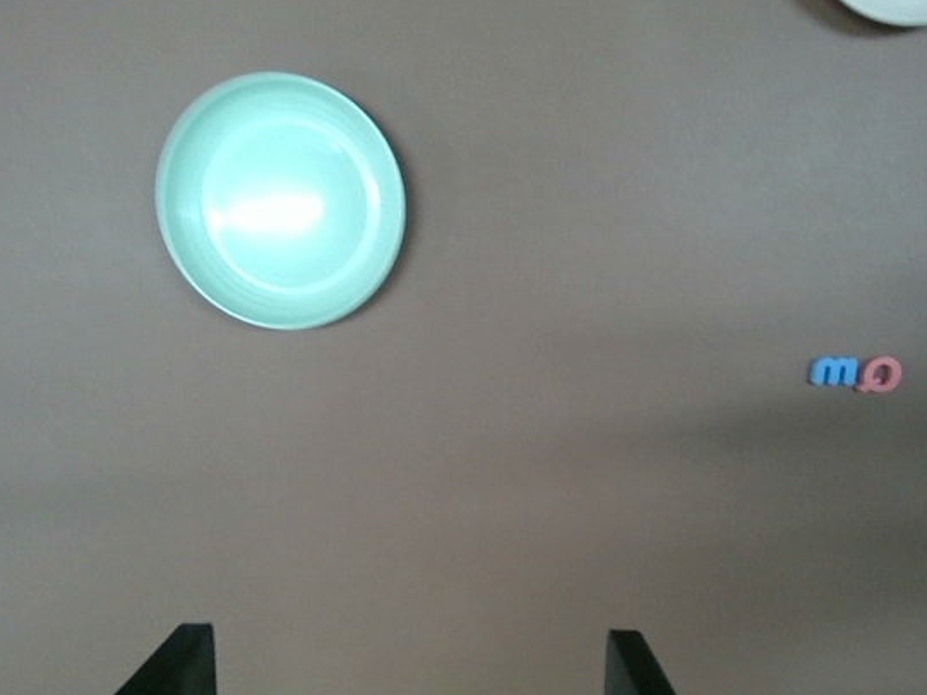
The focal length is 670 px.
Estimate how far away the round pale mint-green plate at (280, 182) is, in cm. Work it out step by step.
Real size ≈ 20.3 cm
Edge pixels: (187, 108), (373, 293)
Apparent size = sqrt((373 - 187)^2 + (293 - 108)^2) = 262 px
Distance = focal length * real size / apparent size = 670 * 20.3 / 262 = 51.9 cm
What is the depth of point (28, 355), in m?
0.59
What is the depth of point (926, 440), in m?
0.61
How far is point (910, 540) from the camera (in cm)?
63.2
